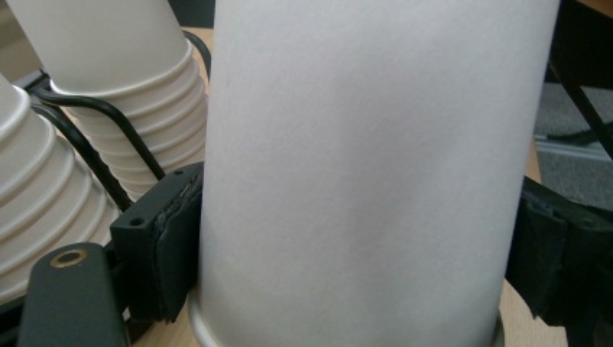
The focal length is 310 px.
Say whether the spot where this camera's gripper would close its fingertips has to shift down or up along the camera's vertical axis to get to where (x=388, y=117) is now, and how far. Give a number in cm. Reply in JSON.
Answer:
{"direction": "up", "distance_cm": 1.6}

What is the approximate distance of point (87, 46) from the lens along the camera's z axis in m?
0.16

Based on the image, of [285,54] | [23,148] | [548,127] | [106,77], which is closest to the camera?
[285,54]

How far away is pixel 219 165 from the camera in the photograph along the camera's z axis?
66mm

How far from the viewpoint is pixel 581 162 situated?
1132mm

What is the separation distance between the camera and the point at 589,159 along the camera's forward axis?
1.14m

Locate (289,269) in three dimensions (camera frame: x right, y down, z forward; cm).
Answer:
(-0.3, 1.8, 6.0)

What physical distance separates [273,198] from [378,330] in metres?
0.03

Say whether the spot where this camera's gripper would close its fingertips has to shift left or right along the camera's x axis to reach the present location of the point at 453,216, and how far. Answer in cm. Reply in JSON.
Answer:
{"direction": "right", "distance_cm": 1.7}

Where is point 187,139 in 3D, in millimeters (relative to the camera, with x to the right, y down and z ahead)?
(-82, -24, 216)

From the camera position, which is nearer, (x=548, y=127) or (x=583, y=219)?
(x=583, y=219)

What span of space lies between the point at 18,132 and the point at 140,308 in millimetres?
112

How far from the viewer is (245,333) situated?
0.225 ft

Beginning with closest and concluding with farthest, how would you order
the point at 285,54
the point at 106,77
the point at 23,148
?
the point at 285,54
the point at 23,148
the point at 106,77

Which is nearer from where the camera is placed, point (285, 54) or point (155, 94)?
point (285, 54)

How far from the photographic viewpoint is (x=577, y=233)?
0.06 m

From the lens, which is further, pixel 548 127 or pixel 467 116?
pixel 548 127

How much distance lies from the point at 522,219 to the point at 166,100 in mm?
189

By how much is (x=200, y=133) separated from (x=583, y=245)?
215 mm

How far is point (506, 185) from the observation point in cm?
6.1

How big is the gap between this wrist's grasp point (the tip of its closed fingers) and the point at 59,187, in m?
0.13

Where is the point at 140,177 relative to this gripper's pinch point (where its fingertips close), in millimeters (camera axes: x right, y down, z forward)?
(-126, -5, 106)

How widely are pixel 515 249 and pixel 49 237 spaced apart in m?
0.18

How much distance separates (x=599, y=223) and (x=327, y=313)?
0.06 m

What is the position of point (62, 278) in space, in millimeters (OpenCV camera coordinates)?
(-44, 19, 57)

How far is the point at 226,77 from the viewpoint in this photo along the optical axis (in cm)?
6.1

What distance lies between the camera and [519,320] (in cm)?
18.8
